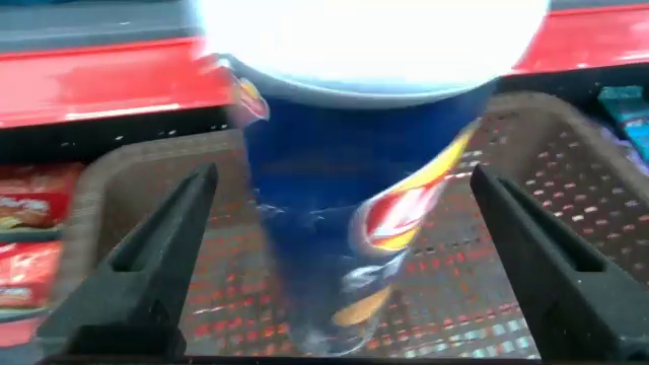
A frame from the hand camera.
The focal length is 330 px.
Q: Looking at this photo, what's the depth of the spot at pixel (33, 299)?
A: 42.5 centimeters
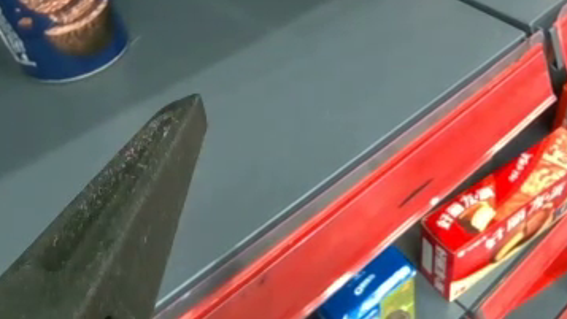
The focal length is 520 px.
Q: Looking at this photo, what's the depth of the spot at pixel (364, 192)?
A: 24.7 centimeters
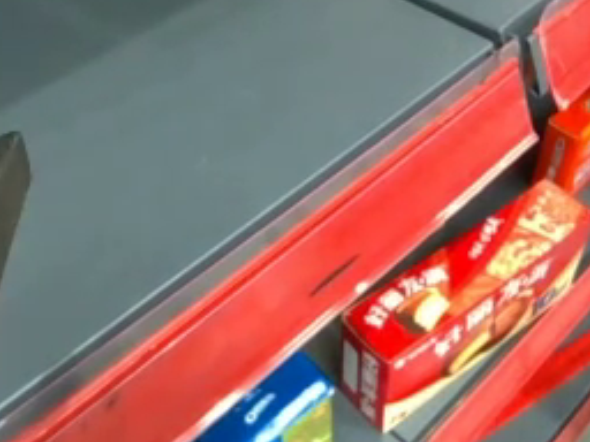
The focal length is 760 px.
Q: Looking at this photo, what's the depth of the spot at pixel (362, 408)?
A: 63.1 centimeters
